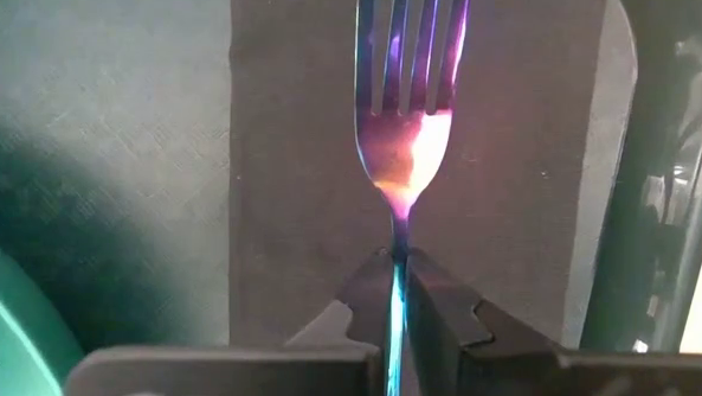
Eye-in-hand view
the point at <502, 273> depth (inches): 4.8
depth at the point at <172, 55> (inches): 5.0
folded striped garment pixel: No folded striped garment in view.
distance from the point at <578, 320> to the fork at pixel <411, 96> (inches): 3.7
